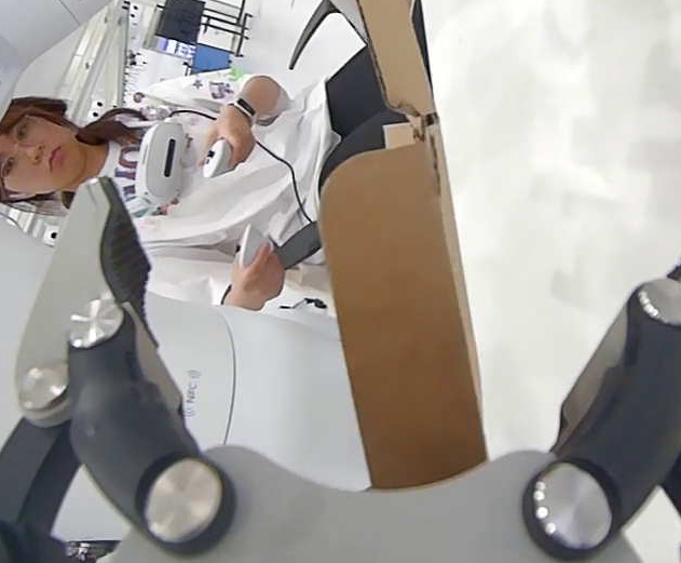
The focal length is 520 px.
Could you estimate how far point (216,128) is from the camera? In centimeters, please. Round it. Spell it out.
ninety-five centimetres
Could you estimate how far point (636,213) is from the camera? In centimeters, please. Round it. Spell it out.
twenty-eight centimetres
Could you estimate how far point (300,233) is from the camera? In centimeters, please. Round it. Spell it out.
eighty-eight centimetres
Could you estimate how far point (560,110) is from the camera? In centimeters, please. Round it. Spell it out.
thirty-four centimetres
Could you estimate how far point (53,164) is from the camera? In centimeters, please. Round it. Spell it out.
ninety-five centimetres
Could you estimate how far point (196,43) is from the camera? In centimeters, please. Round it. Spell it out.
four hundred ninety-one centimetres
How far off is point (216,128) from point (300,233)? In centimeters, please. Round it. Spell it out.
twenty-seven centimetres
